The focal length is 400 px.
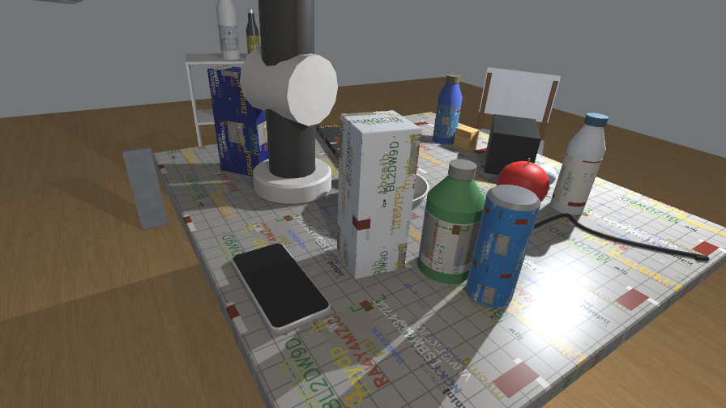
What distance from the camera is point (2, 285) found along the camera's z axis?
1781 mm

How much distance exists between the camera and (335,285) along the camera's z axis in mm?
472

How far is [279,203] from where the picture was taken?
0.635 m

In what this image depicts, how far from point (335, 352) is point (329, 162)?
1.536ft

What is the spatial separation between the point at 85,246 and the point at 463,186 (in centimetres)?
225.2

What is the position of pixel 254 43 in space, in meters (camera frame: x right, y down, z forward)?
(-0.532, -0.786, 1.944)

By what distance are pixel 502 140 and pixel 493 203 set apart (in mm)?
390

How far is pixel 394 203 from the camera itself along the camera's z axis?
17.72 inches

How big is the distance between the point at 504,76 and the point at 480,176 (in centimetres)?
192.3

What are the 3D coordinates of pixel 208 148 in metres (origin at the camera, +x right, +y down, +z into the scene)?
(-0.320, -0.115, 0.825)

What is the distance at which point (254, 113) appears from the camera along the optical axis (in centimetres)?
65.7

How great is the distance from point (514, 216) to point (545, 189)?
0.278 metres

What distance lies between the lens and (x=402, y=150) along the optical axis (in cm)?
42.1

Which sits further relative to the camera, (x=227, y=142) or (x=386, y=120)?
(x=227, y=142)

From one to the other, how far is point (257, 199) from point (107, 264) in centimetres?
171.5

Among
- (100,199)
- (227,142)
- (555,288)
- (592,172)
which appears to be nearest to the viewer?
(555,288)

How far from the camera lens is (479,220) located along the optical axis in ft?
1.481

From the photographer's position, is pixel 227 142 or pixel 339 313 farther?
pixel 227 142

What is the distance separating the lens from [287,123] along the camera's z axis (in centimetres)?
59.6

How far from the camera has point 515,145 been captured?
74.3 centimetres

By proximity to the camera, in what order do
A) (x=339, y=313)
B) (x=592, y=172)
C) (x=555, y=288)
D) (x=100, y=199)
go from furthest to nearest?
(x=100, y=199) > (x=592, y=172) > (x=555, y=288) > (x=339, y=313)

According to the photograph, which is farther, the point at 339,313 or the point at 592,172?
the point at 592,172

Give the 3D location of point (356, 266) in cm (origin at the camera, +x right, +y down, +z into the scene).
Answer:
(-0.7, 7.5, 47.4)
